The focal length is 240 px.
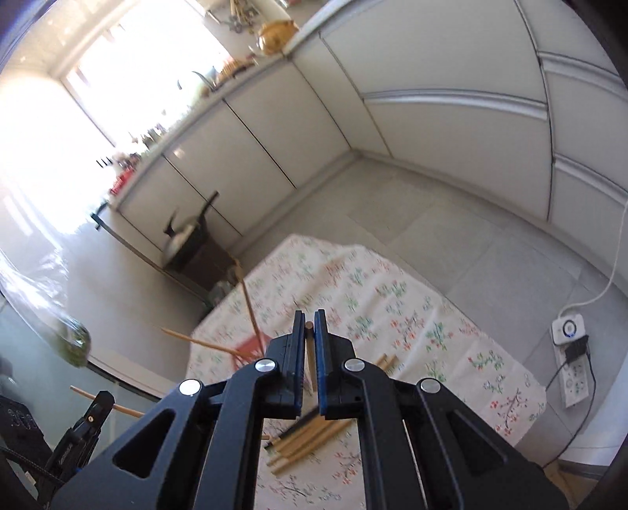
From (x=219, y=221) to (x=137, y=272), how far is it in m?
0.522

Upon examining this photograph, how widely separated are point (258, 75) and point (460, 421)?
4.319 feet

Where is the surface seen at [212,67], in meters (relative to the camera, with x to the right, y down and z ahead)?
(-0.663, -1.300, 1.149)

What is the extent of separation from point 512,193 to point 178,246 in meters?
1.209

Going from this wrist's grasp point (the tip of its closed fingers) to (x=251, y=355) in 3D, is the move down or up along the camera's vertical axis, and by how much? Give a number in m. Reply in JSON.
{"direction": "down", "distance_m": 0.122}

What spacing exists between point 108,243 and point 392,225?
1.205 metres

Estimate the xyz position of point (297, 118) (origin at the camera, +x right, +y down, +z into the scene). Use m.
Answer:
(-0.066, -0.729, 1.100)

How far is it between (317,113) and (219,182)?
2.063 feet

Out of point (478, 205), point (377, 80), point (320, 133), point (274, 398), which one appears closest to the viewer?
point (274, 398)

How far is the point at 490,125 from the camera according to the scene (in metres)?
0.390

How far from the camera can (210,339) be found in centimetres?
57.9

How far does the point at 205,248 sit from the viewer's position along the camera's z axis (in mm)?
1029

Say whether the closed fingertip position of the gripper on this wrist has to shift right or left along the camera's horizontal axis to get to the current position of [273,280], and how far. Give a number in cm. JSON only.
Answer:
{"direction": "left", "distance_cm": 9.0}

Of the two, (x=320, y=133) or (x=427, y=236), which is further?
(x=320, y=133)

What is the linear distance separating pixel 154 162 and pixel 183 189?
0.722ft

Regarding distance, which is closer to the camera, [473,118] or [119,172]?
[473,118]

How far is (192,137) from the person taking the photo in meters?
0.967

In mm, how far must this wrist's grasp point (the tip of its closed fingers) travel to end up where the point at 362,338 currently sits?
263

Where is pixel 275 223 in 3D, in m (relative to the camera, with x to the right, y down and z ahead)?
(-0.198, -0.209, 1.382)

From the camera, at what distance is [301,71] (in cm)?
95.5

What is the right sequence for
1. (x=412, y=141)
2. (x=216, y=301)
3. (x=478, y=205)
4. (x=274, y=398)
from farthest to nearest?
(x=216, y=301), (x=412, y=141), (x=478, y=205), (x=274, y=398)

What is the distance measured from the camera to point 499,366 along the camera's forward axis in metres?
0.213

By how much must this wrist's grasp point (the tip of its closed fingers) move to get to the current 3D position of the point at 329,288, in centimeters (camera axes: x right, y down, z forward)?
(3.7, 2.1, 34.7)

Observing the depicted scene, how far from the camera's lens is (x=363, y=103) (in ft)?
2.676

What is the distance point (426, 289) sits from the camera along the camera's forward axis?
1.169 feet

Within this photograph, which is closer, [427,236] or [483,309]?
[483,309]

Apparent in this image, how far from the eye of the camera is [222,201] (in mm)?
1194
